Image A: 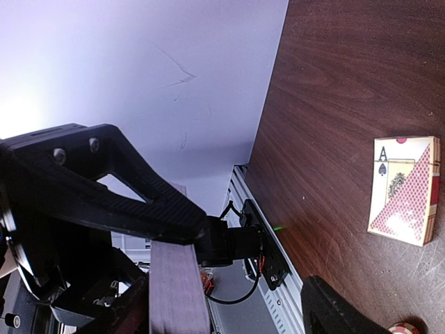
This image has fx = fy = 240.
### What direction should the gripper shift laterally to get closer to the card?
Right

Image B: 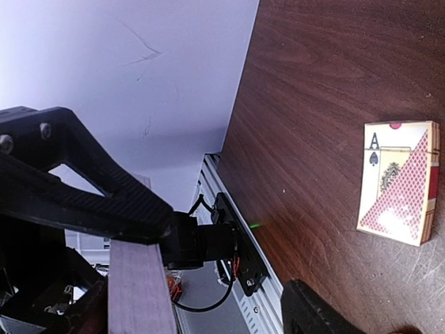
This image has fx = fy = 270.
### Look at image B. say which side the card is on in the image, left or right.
Right

